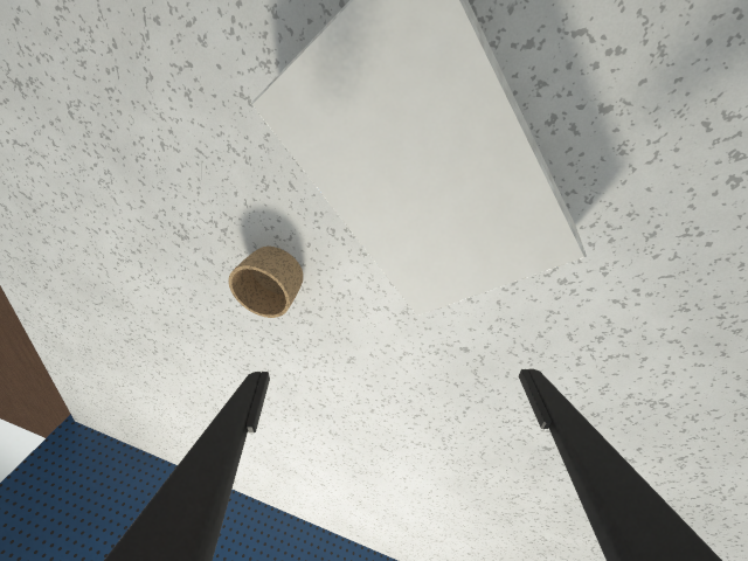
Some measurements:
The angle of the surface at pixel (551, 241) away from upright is 90 degrees.
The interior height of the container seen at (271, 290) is 1.8 cm.
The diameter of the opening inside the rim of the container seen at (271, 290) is 3.3 cm.
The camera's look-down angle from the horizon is 49 degrees.
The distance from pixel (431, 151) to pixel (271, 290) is 13.7 cm.
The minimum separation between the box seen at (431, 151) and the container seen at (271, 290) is 5.5 cm.
